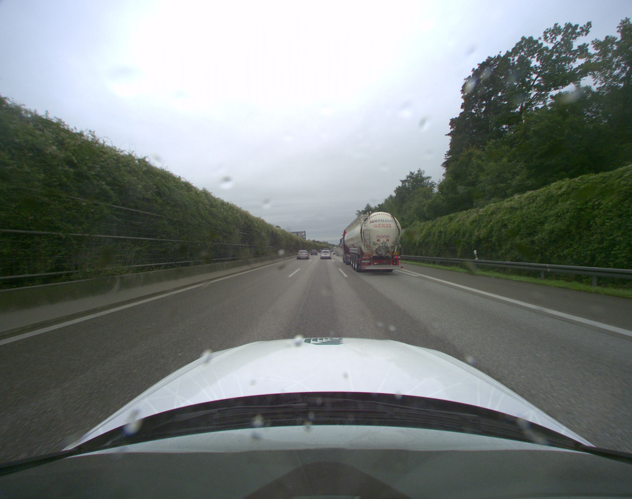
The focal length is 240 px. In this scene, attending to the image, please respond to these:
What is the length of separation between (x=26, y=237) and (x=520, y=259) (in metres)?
20.3

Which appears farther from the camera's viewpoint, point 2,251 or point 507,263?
point 507,263

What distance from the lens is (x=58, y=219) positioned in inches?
233

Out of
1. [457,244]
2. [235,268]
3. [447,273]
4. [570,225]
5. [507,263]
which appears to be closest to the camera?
[570,225]

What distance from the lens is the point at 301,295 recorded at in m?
7.84

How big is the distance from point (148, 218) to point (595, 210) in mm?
17933

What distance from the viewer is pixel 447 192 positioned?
22737 mm

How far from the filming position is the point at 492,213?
1539 centimetres

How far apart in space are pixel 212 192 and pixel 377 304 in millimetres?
12650

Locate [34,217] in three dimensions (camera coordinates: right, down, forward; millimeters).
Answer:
(-6625, -698, 5488)

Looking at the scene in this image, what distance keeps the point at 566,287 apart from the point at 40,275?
1596 cm

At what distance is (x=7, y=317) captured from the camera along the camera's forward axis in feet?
14.8

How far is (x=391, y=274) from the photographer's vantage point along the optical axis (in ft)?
45.1

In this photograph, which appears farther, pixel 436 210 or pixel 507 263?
pixel 436 210

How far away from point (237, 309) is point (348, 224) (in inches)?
632

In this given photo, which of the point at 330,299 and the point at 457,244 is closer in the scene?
the point at 330,299

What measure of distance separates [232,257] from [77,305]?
11.7m

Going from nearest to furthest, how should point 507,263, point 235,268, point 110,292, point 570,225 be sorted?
point 110,292 < point 570,225 < point 507,263 < point 235,268

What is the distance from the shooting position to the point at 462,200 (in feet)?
72.9

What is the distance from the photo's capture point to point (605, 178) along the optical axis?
9.46m

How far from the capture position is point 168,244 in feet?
33.7

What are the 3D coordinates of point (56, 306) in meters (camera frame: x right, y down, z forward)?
(-6.00, 1.31, 5.38)

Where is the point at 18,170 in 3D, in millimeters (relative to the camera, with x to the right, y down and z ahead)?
(-6383, -1609, 4995)
